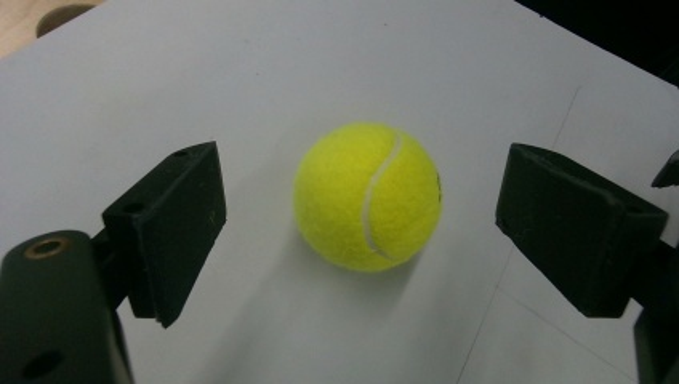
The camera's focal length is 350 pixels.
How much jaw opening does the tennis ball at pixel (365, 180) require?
6.3cm.
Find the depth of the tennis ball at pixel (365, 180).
13.1cm.
